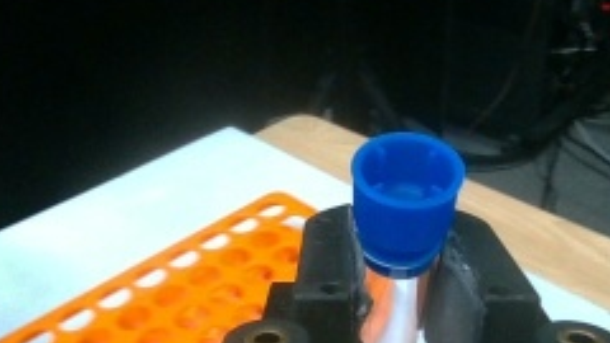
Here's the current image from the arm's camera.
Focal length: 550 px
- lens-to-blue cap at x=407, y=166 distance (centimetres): 8.5
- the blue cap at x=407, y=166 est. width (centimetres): 1.4
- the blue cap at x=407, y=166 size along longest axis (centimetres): 2.2
